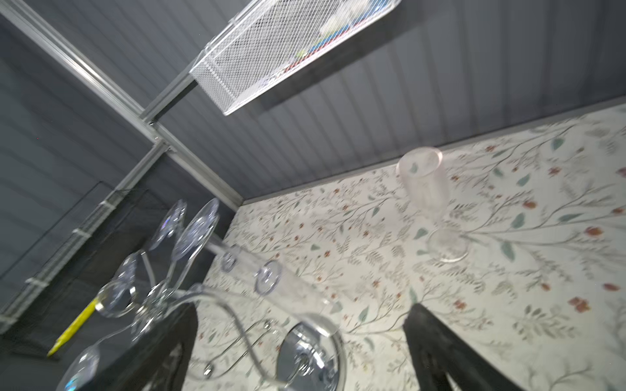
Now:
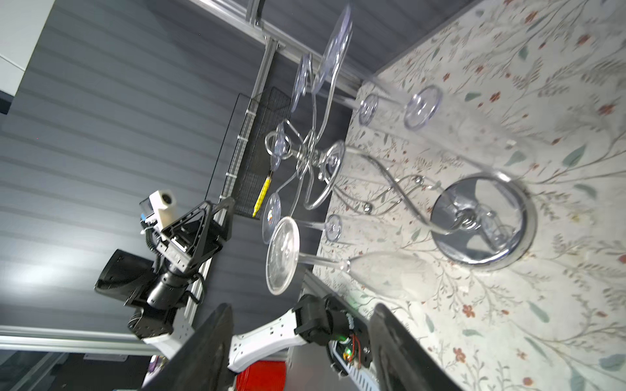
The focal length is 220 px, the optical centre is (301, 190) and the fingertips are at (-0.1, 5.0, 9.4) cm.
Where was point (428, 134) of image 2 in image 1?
[273, 297]
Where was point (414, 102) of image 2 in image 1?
[262, 271]
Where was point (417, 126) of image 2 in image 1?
[263, 293]
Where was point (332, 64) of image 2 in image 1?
[194, 242]
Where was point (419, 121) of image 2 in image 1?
[265, 289]
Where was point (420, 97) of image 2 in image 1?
[266, 268]
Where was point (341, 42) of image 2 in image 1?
[207, 226]
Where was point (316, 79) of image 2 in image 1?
[178, 248]
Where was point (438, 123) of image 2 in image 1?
[281, 287]
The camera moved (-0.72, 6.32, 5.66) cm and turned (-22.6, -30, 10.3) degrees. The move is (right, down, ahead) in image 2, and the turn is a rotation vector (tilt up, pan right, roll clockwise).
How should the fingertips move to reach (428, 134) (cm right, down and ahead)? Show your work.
In image 1: (273, 297)
Lens distortion: small, but non-square pixels can throw off triangulation
Depth by eye ≈ 22.2 cm
Right of the camera ≈ 12.9 cm
Down from the camera ≈ -5.3 cm
Offset = (right, down, depth) − fingertips = (12.9, -5.3, 22.2) − (-0.1, 5.0, 9.4) = (13.0, -10.3, 12.8) cm
Between the fingers? no
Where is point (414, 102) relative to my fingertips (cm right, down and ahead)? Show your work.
In image 1: (262, 271)
Lens distortion: small, but non-square pixels can throw off triangulation
Depth by eye ≈ 22.0 cm
Right of the camera ≈ 11.4 cm
Down from the camera ≈ -8.3 cm
Offset = (right, down, depth) − fingertips = (11.4, -8.3, 22.0) − (-0.1, 5.0, 9.4) = (11.5, -13.3, 12.6) cm
Between the fingers? no
